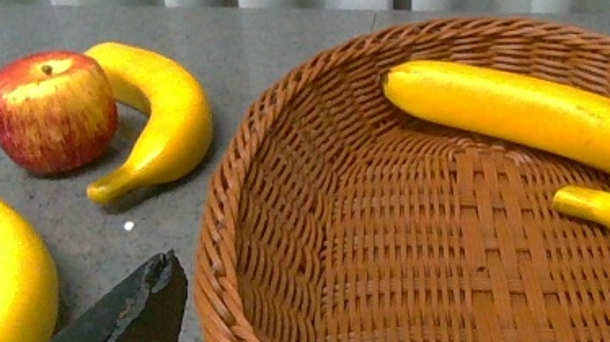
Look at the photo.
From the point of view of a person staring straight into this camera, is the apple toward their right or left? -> right
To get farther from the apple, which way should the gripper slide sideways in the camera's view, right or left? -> right
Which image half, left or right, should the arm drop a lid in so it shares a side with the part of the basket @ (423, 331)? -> right
